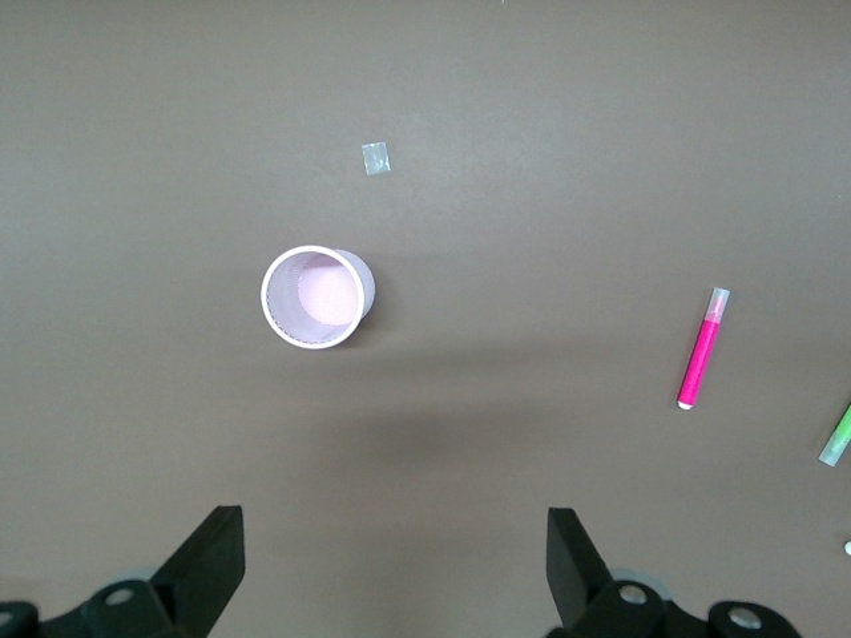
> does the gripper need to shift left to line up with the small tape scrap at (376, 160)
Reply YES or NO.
YES.
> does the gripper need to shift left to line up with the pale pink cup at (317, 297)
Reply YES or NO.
YES.
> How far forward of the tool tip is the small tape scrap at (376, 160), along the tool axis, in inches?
About 14.4 inches.
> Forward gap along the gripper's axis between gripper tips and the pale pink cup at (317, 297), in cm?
About 37.4 centimeters.
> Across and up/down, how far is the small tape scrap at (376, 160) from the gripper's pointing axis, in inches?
Left by 1.7 inches and up by 7.7 inches.
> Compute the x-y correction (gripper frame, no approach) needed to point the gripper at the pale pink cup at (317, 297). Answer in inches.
Left by 4.2 inches and up by 2.3 inches.
